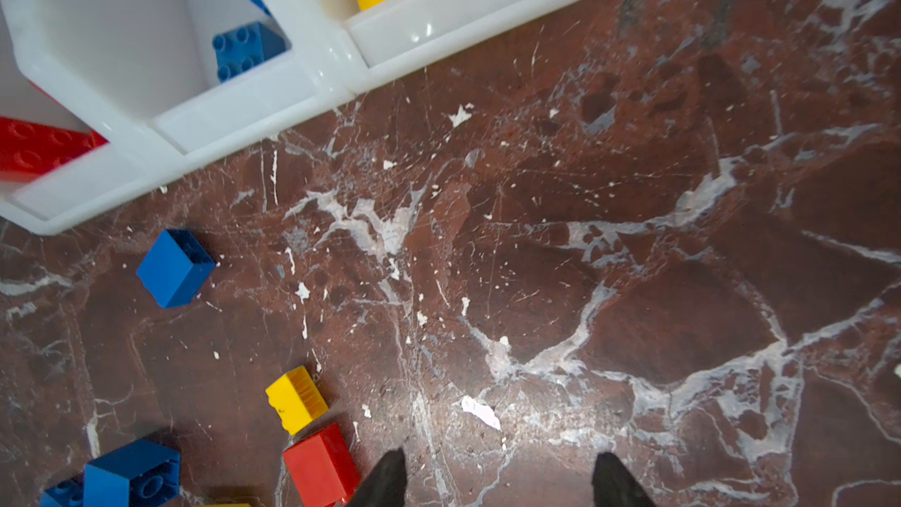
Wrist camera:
Operator: Which of the gripper's sides, left or right, faces the blue lego @ (174, 270) from the wrist camera's view?
Robot: Left.
Operator: Want the white three-part container @ (114, 12) closer to the image centre? Push it from which side, left or right?
Robot: Left.
Operator: Suppose the picture is rotated 360 degrees. Which side of the gripper would the blue lego @ (174, 270) then be on, right or left?
Robot: Left.
